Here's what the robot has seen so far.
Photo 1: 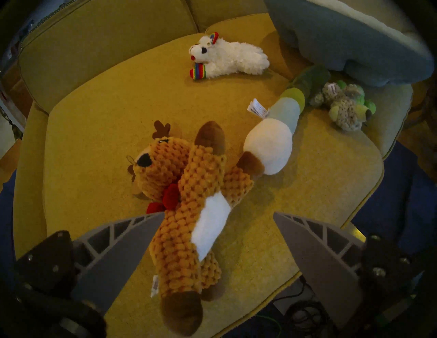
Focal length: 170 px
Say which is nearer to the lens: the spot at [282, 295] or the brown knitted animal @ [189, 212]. The brown knitted animal @ [189, 212], I think.
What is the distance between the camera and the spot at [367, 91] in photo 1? About 322 millimetres.
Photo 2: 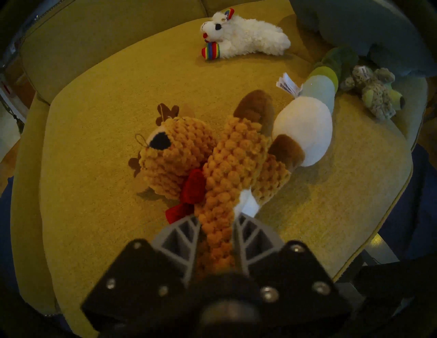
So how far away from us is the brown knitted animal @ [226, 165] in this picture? It's roughly 99 millimetres from the lens.
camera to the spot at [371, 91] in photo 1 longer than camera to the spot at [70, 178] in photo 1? Yes
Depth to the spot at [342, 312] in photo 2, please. Estimated at 42 millimetres.
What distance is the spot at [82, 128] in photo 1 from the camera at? Roughly 294 millimetres from the viewpoint.
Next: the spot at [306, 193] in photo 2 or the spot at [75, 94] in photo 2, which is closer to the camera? Closer: the spot at [306, 193] in photo 2
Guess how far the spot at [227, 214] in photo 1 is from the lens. The camera is 157 millimetres from the spot at [227, 214] in photo 1.
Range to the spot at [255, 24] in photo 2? That's 254 millimetres.
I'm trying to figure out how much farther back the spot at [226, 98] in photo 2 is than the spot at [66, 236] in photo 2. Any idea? I'd say 72 millimetres.
